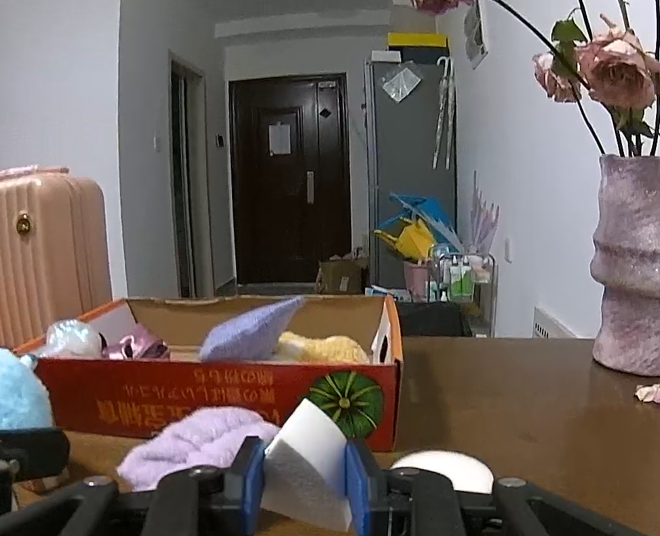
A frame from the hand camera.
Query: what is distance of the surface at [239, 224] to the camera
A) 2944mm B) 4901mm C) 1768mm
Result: B) 4901mm
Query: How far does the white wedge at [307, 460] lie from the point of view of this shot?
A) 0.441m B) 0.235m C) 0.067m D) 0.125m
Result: D) 0.125m
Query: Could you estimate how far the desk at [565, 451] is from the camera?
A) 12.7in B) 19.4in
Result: A) 12.7in
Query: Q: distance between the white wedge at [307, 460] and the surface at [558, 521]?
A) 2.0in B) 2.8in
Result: B) 2.8in
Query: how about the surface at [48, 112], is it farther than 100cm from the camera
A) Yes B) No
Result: A) Yes
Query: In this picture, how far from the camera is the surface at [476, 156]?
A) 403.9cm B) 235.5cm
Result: B) 235.5cm
